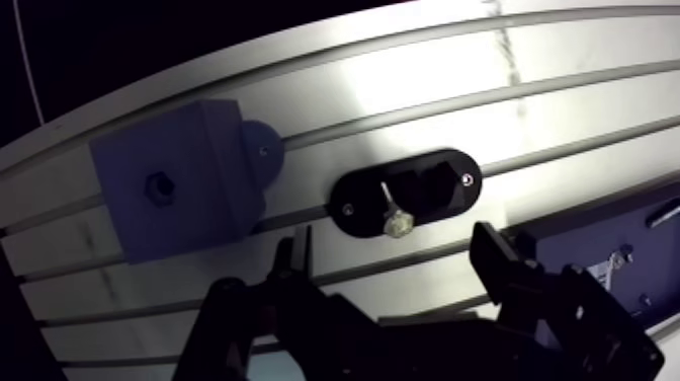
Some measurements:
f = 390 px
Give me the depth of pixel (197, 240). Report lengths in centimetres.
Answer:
20 cm
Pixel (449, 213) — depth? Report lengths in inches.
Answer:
10 in
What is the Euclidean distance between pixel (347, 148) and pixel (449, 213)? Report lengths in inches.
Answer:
3 in
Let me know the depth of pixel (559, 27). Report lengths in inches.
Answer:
9 in
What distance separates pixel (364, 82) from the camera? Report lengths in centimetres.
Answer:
24 cm
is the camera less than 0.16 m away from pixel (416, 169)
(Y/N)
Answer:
N
